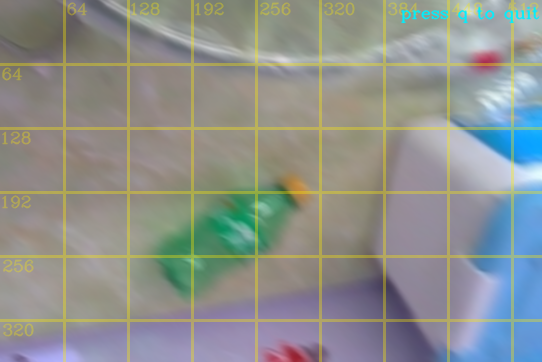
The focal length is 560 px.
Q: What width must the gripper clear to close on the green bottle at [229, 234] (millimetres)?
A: 61 mm
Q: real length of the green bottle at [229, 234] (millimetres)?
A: 162 mm
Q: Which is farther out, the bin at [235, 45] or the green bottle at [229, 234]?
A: The green bottle
